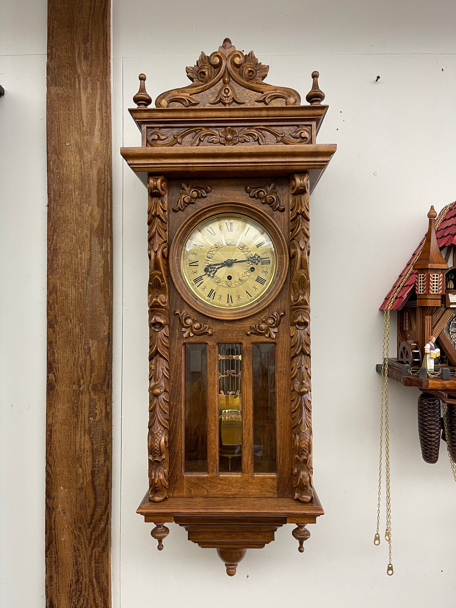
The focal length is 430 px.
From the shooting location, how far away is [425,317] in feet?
4.09

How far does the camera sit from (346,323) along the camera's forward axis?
147 centimetres

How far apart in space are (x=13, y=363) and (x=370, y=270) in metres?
1.28

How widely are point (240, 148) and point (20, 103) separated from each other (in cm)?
90

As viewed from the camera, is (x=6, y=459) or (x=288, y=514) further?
(x=6, y=459)

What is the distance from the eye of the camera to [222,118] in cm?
117

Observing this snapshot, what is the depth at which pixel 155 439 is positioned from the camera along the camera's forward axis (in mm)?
1178

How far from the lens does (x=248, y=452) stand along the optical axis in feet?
3.96

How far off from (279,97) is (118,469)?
1.28 m

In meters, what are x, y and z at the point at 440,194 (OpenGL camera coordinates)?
(0.74, 0.38, -1.49)

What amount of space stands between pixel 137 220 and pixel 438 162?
3.48ft

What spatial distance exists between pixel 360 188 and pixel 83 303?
1030mm

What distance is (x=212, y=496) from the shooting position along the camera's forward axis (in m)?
1.21

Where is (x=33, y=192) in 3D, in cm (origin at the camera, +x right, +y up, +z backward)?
(-68, 39, -151)

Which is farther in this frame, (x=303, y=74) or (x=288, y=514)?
(x=303, y=74)

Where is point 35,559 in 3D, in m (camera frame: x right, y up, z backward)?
(-0.66, -0.87, -1.47)

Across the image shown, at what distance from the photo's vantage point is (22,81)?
1519 mm

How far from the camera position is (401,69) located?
149 cm

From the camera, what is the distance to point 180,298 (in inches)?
48.3

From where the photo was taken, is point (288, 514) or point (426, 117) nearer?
point (288, 514)

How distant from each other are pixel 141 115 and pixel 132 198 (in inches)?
14.6
